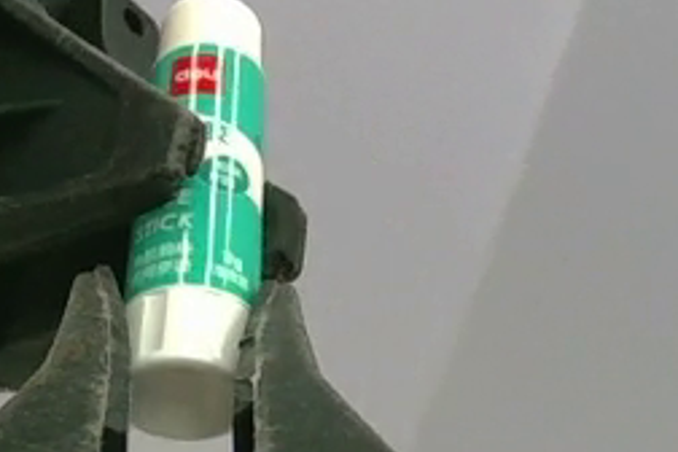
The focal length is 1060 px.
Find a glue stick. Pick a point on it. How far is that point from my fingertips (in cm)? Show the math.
Where the fingertips would meet: pixel (209, 310), depth ≈ 14.9 cm
Glue stick: pixel (197, 246), depth ≈ 14.3 cm
Forward = object depth - fingertip depth = 14.3 - 14.9 = -0.6 cm
Right of the fingertips ≈ -0.1 cm
Down from the fingertips ≈ -0.9 cm
Straight-line distance = √(forward² + right² + down²) = √((-0.6)² + (-0.1)² + (-0.9)²) = 1.1 cm
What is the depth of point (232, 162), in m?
0.154
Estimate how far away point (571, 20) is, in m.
0.850
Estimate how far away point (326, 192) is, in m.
0.824
